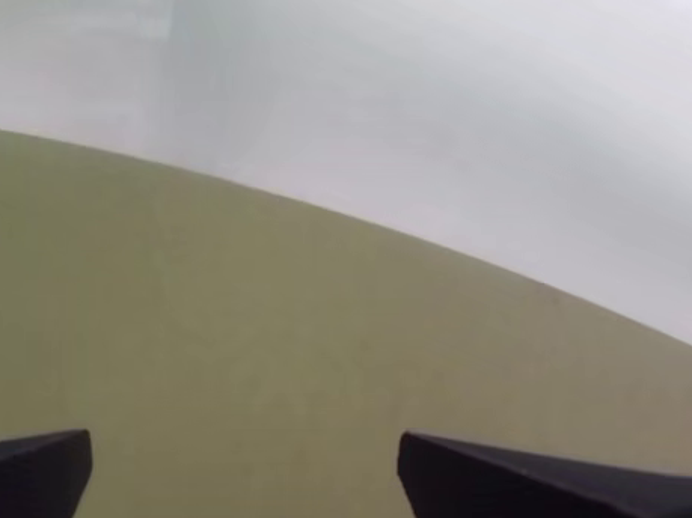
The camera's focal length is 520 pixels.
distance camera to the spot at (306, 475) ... 31.2 cm
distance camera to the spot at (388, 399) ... 37.1 cm
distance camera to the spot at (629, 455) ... 43.3 cm
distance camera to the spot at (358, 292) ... 42.6 cm
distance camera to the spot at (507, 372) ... 43.4 cm
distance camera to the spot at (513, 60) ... 48.3 cm
